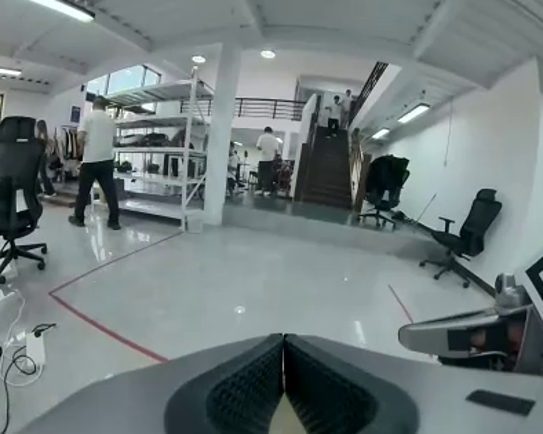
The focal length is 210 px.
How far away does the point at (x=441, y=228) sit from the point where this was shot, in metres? Around 2.840 metres.
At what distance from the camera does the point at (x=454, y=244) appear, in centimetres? I'd estimate 187.8 centimetres.
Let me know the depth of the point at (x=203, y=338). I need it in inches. Estimated at 36.0 inches.
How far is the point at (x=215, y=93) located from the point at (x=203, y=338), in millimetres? Just about 2924 millimetres.
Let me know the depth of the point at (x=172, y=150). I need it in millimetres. Approximately 2370 millimetres.
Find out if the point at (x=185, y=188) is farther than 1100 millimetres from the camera yes
